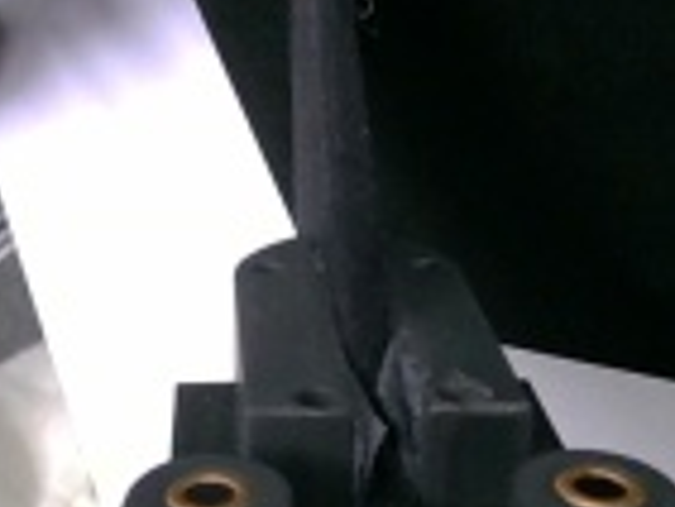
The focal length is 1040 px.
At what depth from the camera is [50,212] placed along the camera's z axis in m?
0.346

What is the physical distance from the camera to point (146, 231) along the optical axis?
31.8 centimetres

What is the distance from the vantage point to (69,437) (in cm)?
35.9

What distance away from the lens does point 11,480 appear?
334 mm

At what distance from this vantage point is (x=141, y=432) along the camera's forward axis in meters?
0.279

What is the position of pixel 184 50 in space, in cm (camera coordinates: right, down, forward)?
(-5.3, -7.0, 35.5)

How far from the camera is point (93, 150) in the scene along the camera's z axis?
1.152 feet

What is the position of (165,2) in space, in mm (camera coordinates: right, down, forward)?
(-63, -91, 374)

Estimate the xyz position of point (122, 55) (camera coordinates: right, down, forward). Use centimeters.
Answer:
(-7.9, -7.2, 37.2)

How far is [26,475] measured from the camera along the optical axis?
0.339 m

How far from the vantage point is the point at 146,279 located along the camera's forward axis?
30.7cm

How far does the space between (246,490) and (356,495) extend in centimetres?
1.0

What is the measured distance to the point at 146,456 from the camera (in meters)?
0.273
